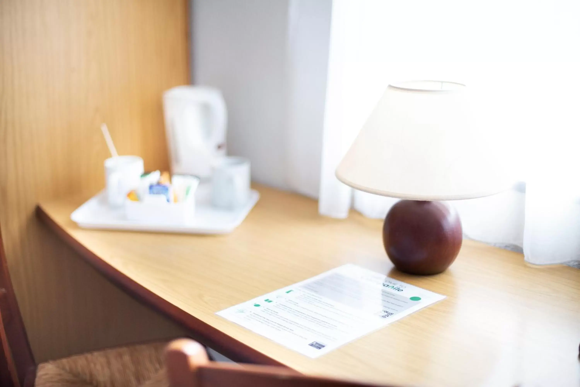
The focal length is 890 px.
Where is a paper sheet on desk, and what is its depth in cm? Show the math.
Location: (330, 309)
Edge pixels: (218, 314), (441, 295)
Apparent size = √((441 − 218)² + (314 − 295)²) = 224 px
Real size ≈ 34.2 cm
Depth = focal length × real size / apparent size = 890 × 34.2 / 224 = 135.9 cm
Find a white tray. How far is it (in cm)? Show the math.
Location: (194, 226)
Edge pixels: (71, 217), (248, 212)
Apparent size = √((248 − 71)² + (217 − 212)²) = 177 px
Real size ≈ 33.7 cm
Depth = focal length × real size / apparent size = 890 × 33.7 / 177 = 169.5 cm
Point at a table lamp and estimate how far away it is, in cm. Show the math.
Location: (423, 169)
Edge pixels: (423, 274), (424, 80)
Apparent size = √((424 − 423)² + (274 − 80)²) = 194 px
Real size ≈ 30.0 cm
Depth = focal length × real size / apparent size = 890 × 30.0 / 194 = 137.6 cm
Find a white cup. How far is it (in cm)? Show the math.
Location: (231, 183)
Edge pixels: (226, 209), (235, 157)
Apparent size = √((235 − 226)² + (209 − 157)²) = 53 px
Real size ≈ 10.3 cm
Depth = focal length × real size / apparent size = 890 × 10.3 / 53 = 173.0 cm
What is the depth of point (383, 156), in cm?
138.8
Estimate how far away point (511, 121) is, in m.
1.517
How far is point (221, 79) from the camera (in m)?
2.006
